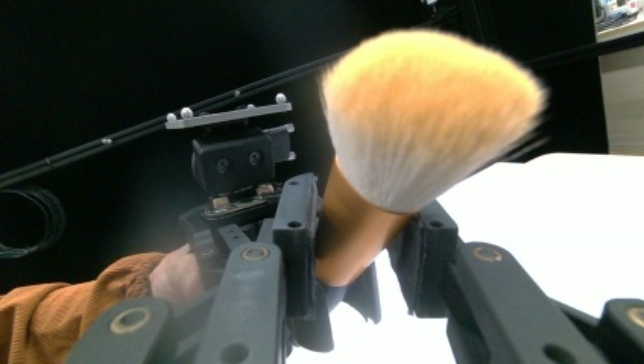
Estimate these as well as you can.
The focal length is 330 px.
The range from the camera to the ferrule at (350, 234) is 3.3 in.
Pixel (161, 35) is at a depth of 40.4 in.
From where the picture was taken, the bristles at (424, 114) are about 2.3 in away.
Relative to the camera, pixel (590, 126) sits at a depth of 43.2 in.
From the lens, pixel (640, 164) is about 16.6 in away.
The distance from the camera to pixel (304, 114) is 47.4 in.
The scene depth at pixel (380, 216) is 3.0 in.
Pixel (380, 182) sits 2.8 in from the camera.
